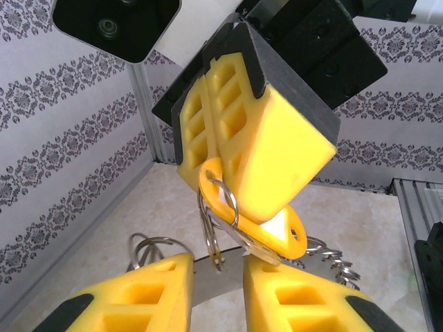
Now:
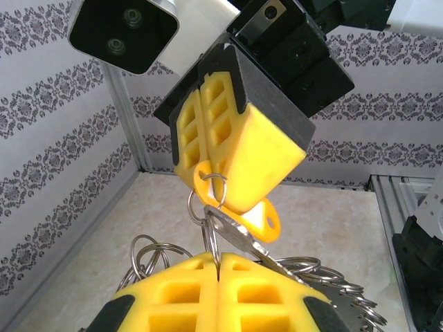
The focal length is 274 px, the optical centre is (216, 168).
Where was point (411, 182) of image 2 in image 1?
[437, 189]
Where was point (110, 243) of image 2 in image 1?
[122, 229]
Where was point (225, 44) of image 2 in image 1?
moved
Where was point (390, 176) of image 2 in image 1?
[415, 181]
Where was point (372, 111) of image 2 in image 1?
[399, 111]
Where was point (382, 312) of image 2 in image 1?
[401, 320]
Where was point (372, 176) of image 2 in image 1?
[395, 179]
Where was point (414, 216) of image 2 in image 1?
[440, 223]
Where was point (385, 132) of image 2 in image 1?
[412, 134]
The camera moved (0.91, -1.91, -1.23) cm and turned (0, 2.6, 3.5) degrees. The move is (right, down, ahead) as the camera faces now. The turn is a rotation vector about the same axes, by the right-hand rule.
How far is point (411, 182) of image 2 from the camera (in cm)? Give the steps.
Same point in image 1: (437, 189)
Lens distortion: small
With the camera's turn undone = (437, 189) rotated by (0, -2.6, -3.5) degrees = (418, 176)
Disparity in x = 418 - 411 = 7 px, too small to triangulate
Depth by eye ≈ 70.7 cm
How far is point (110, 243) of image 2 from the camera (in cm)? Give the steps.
Same point in image 1: (122, 229)
Lens distortion: small
With the camera's turn undone = (122, 229) rotated by (0, -2.6, -3.5) degrees = (112, 236)
Disparity in y = 236 - 243 = -7 px, too small to triangulate
Depth by eye ≈ 68.1 cm
